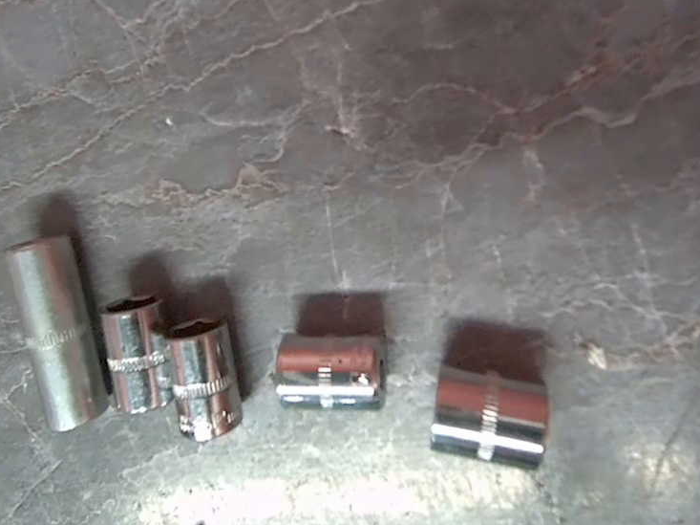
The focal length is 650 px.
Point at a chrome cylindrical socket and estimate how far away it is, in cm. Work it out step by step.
Location: (42, 261)
Endpoints: (35, 240), (80, 425)
Size in pixels = sqrt((80 - 35)^2 + (425 - 240)^2) = 190 px
Real size ≈ 4.8 cm
Distance = focal length * real size / size in pixels = 650 * 4.8 / 190 = 16.4 cm
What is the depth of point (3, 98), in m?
0.178
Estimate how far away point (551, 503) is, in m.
0.166
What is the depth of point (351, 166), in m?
0.163
